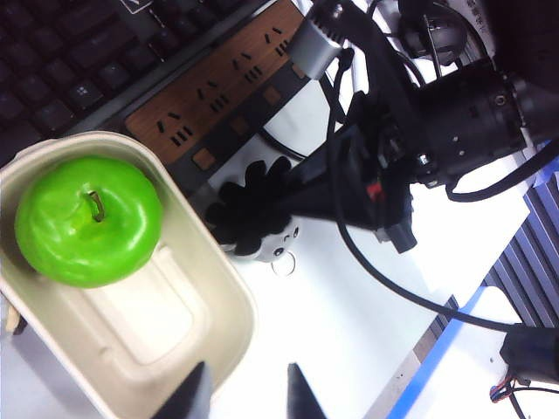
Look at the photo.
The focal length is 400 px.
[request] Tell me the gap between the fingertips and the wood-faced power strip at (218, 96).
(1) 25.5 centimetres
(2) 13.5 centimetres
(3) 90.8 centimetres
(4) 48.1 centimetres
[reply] 1
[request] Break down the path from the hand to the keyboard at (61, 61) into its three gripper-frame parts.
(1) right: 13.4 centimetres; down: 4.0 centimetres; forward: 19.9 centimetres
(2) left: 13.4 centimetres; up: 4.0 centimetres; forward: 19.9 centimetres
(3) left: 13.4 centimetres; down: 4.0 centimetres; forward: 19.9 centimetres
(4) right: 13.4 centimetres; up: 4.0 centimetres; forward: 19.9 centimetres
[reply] 2
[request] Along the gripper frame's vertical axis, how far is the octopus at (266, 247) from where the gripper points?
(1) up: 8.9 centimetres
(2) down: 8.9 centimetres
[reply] 2
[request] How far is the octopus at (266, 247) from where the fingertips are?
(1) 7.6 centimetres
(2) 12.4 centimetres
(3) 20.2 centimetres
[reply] 3
